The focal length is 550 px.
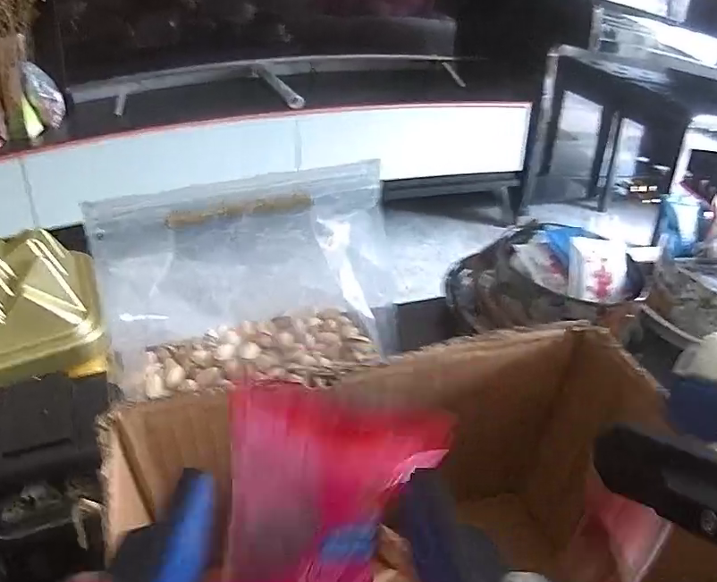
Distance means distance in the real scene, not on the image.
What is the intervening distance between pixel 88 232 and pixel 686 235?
0.56 metres

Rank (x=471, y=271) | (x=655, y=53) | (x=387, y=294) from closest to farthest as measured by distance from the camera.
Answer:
1. (x=387, y=294)
2. (x=471, y=271)
3. (x=655, y=53)

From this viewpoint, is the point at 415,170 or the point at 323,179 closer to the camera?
the point at 323,179

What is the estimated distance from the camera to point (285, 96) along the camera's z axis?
1298mm

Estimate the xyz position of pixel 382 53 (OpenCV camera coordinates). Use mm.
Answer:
(82, -713, 1539)

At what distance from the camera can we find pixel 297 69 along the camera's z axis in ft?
4.85

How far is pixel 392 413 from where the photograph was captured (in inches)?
9.76

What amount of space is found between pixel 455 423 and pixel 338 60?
1448 millimetres

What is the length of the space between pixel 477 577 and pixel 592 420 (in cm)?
21.4

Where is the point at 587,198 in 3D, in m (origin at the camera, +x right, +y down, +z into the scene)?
(0.857, -0.354, 1.910)

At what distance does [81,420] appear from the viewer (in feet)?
0.92

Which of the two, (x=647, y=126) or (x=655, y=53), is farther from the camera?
(x=647, y=126)

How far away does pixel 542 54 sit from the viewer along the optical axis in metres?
1.40

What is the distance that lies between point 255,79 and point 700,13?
1725 mm

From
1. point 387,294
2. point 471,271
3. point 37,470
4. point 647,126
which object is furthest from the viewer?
point 647,126

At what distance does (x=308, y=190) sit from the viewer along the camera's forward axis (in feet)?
1.19

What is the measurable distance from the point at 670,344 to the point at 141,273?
0.50 metres

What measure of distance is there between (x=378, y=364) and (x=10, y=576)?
27.0cm

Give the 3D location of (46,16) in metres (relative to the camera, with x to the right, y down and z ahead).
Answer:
(-0.761, -0.720, 1.101)

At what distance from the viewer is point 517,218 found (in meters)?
1.64

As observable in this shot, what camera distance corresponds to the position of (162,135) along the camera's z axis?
1.14m

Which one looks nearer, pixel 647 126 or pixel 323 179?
pixel 323 179

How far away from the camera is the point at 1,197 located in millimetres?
1048
